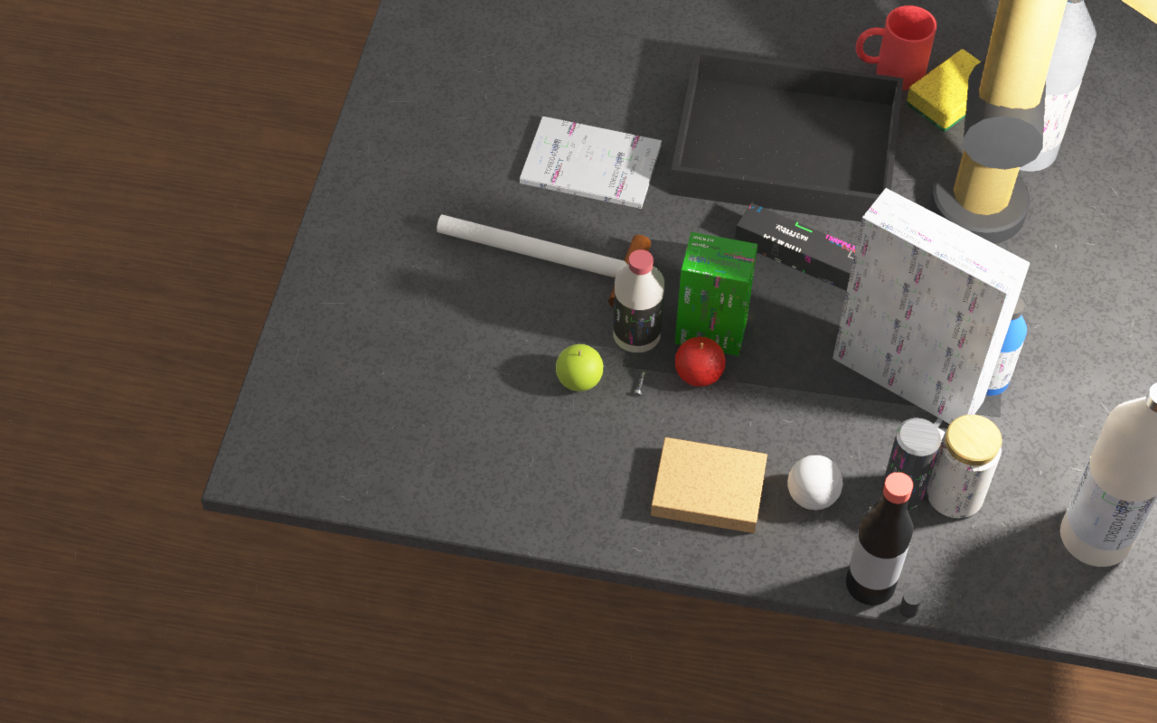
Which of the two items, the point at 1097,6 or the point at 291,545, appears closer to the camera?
the point at 1097,6

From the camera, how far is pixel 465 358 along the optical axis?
2.44m

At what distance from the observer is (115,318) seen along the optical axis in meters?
3.33

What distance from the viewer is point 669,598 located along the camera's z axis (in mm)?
3019

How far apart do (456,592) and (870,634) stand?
663 millimetres

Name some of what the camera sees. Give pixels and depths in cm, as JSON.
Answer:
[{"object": "sponge", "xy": [944, 91], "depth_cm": 266.5}, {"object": "can", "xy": [915, 455], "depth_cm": 221.0}]

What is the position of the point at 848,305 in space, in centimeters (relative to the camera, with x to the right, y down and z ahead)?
(33.6, -7.0, 234.1)

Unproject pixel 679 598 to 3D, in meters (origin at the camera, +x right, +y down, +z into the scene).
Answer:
(0.162, 0.381, 3.019)

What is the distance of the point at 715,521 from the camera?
2289 millimetres

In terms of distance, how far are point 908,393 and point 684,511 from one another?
1.124 ft

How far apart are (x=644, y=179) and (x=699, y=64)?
8.42 inches

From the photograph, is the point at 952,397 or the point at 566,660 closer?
the point at 952,397

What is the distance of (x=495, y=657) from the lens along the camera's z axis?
9.706 ft

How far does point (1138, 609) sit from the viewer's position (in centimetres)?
224.1

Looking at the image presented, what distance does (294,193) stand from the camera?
349.2cm

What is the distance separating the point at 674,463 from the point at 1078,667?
98.8 cm

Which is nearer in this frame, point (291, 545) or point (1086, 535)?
point (1086, 535)

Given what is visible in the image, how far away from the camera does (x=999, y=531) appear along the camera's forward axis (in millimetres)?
2300
